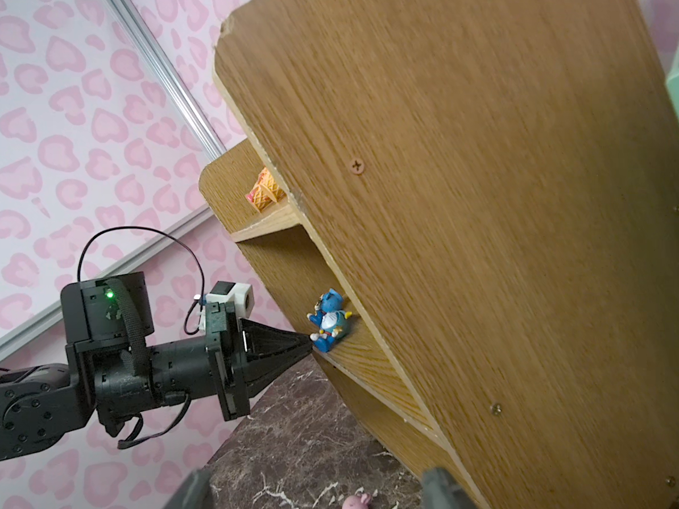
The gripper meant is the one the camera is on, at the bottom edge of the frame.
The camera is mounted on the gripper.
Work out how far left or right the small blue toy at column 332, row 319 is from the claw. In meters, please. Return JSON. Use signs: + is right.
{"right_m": 0.017}

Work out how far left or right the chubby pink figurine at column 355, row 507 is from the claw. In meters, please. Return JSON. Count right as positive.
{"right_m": 0.042}

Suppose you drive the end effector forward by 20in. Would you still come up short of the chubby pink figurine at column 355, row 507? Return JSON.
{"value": false}

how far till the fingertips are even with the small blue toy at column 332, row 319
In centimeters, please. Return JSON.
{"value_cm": 30.9}

